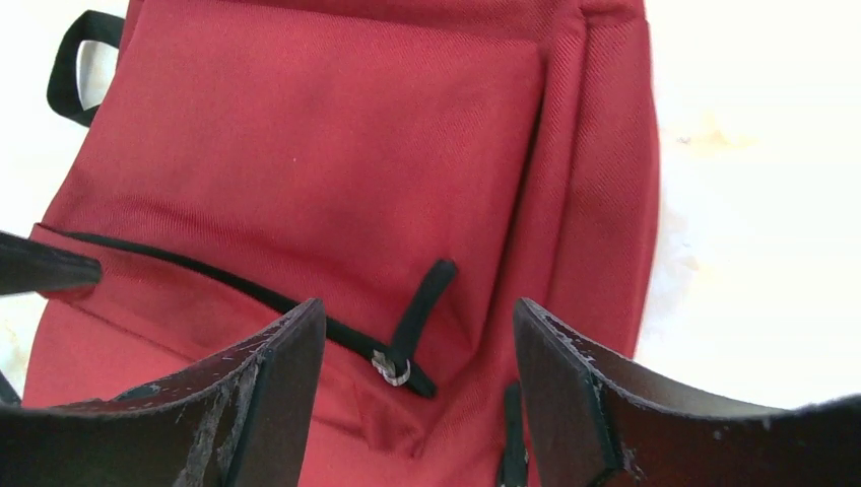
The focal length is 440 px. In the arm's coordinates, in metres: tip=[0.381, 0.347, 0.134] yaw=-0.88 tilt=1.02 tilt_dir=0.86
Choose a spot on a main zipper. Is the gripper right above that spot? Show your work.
Main zipper: pixel (390, 357)
Going straight down, the gripper lands at: (444, 306)
Gap right in the image: about -0.019 m
Gap up in the image: about -0.020 m
Image right, in the arm's axes = (cos(yaw), sin(yaw)) = (cos(-0.88), sin(-0.88)) = (0.637, -0.771)
Image up, in the arm's axes = (-sin(yaw), cos(yaw)) = (0.771, 0.637)
Move = gap right * image right + gap up * image up = -0.019 * (0.637, -0.771) + (-0.020) * (0.771, 0.637) = (-0.028, 0.002) m
Target = tip + move = (0.381, 0.347) + (-0.028, 0.002) = (0.353, 0.349) m
Distance to move = sqrt((-0.028)^2 + 0.002^2) = 0.028 m
Lined up (within 0.02 m)? 0.028 >= 0.02, so no
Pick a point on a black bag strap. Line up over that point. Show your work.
Black bag strap: pixel (96, 25)
Going straight down, the gripper lands at: (444, 306)
Gap right in the image: about -0.305 m
Gap up in the image: about 0.224 m
Image right, in the arm's axes = (cos(yaw), sin(yaw)) = (cos(-0.88), sin(-0.88)) = (0.637, -0.771)
Image up, in the arm's axes = (-sin(yaw), cos(yaw)) = (0.771, 0.637)
Move = gap right * image right + gap up * image up = -0.305 * (0.637, -0.771) + 0.224 * (0.771, 0.637) = (-0.022, 0.378) m
Target = tip + move = (0.381, 0.347) + (-0.022, 0.378) = (0.359, 0.725) m
Distance to move = sqrt((-0.022)^2 + 0.378^2) = 0.379 m
Lined up already (within 0.02 m)? 0.379 >= 0.02, so no
